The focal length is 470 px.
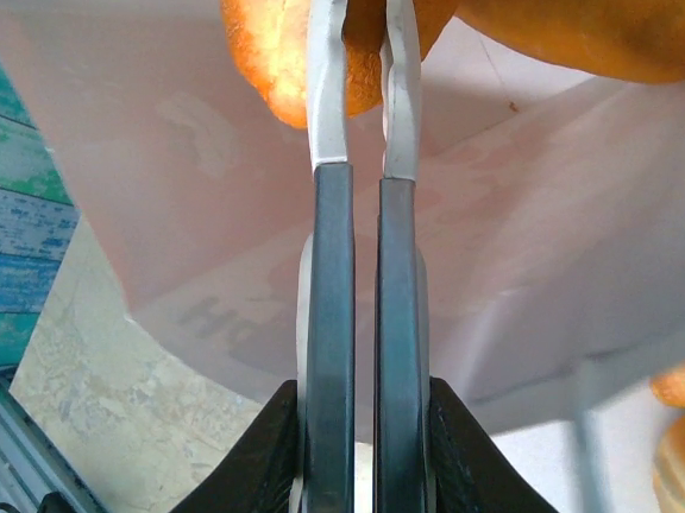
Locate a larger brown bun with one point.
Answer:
(596,10)

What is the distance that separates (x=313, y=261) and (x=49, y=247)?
682 millimetres

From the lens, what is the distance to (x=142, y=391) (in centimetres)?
48.6

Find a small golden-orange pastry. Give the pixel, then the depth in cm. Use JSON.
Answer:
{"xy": [281, 45], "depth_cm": 13.7}

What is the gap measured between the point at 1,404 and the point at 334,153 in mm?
705

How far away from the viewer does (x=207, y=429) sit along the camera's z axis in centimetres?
43.6

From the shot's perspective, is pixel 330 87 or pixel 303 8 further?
pixel 303 8

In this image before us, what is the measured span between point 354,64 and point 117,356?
0.487m

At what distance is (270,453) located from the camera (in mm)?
65

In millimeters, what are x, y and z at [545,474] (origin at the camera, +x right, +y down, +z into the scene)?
(129, 139, 293)

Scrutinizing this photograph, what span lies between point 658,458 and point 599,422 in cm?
5.3

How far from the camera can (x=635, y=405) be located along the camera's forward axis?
0.275 m

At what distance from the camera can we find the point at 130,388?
495 millimetres

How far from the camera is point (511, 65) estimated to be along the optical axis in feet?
1.047

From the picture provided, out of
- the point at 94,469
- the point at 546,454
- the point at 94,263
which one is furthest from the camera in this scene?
the point at 94,263

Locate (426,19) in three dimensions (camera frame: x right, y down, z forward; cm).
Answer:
(2.5, -7.1, 13.6)

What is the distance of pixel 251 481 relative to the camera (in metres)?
0.059

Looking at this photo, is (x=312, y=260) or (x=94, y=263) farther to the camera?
(x=94, y=263)

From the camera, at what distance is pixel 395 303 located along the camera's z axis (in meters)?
0.080
